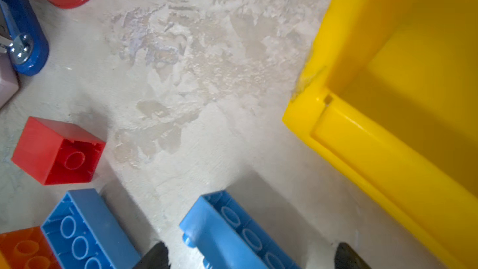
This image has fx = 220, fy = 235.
### The yellow bin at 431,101 sideways from the fingers: how far? Use millimeters.
95 mm to the right.

### Would the jaws have to travel up or down in the wrist-cam image to be aimed directly at the yellow bin?
Up.

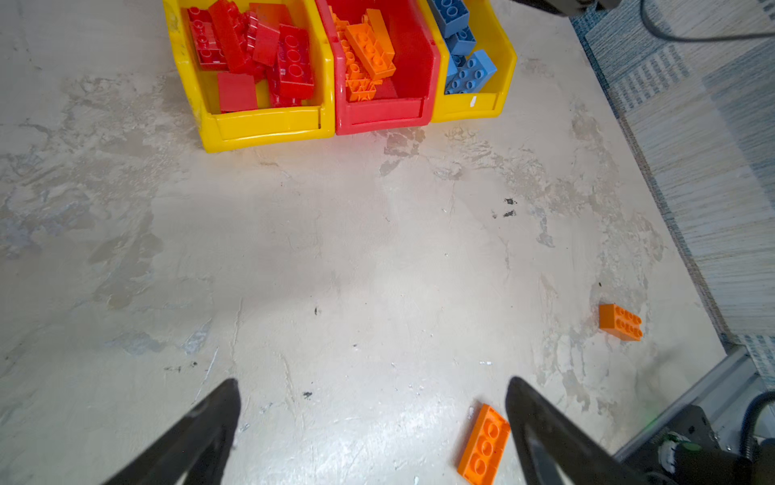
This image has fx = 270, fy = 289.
### The blue lego at 477,71 sideways from the fingers: how far? Use millimeters.
126 mm to the right.

### Would the jaws have to travel up or down in the wrist-cam image to be aimed directly at the orange lego brick at 482,455?
Down.

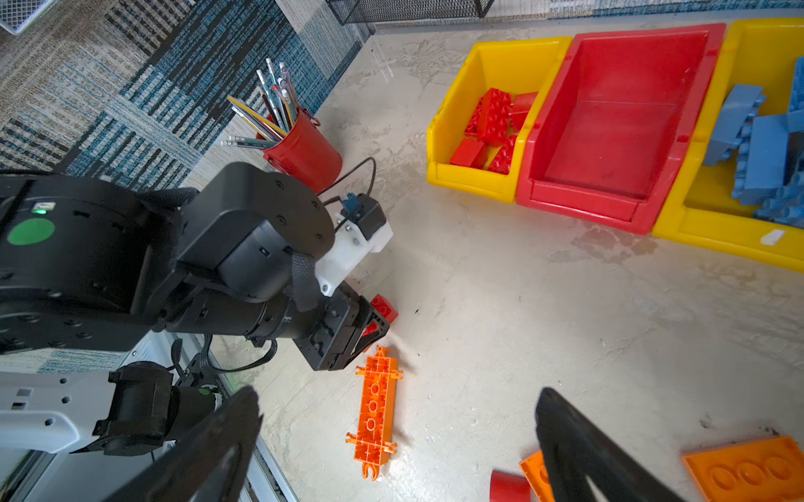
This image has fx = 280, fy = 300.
### The red pencil cup sideways from the fingers: how far? Use millimeters.
155 mm to the left.

### Would the jaws have to travel up or down in the wrist-cam image to be aimed directly at the yellow bin at 517,67?
Up.

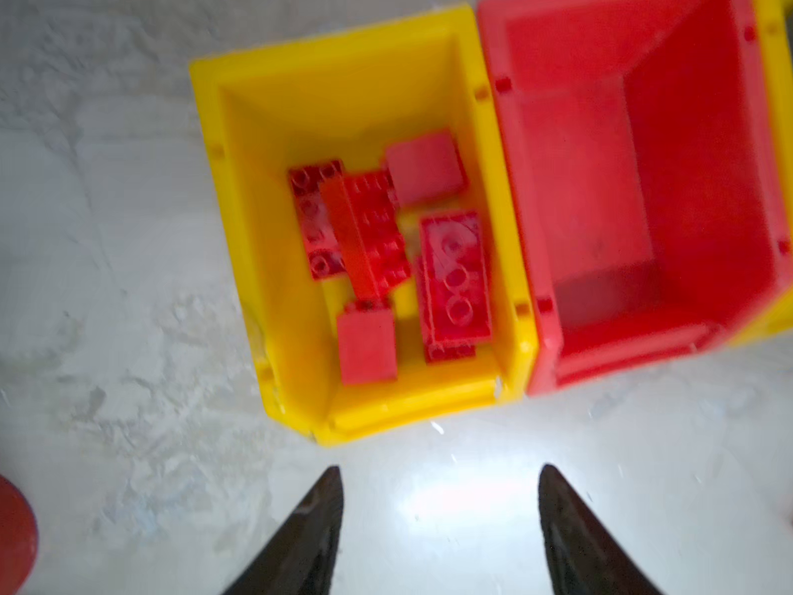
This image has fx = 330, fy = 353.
### The yellow bin at 324,98 sideways from the fingers: how far? Use millimeters.
56 mm to the left.

### Would the jaws have to travel up or down in the wrist-cam image to be aimed directly at the yellow bin at 324,98?
Up.

